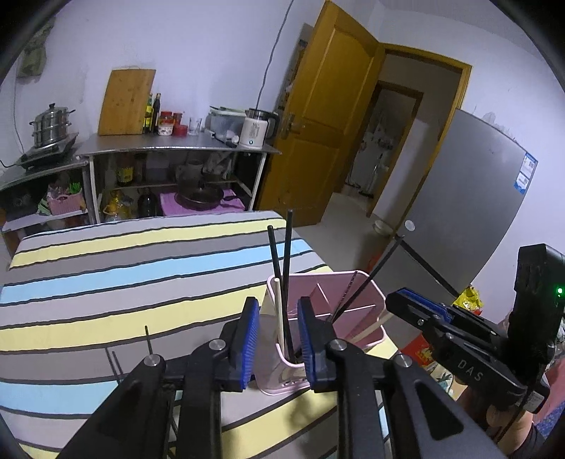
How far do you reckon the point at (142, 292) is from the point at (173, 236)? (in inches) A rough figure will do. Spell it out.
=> six inches
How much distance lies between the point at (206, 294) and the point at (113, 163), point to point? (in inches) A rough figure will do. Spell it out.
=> forty-eight inches
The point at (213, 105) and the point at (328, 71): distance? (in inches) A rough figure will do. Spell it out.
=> thirty-three inches
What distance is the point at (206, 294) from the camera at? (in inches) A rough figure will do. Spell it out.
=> fourteen inches
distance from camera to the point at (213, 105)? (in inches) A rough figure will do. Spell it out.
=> forty-nine inches
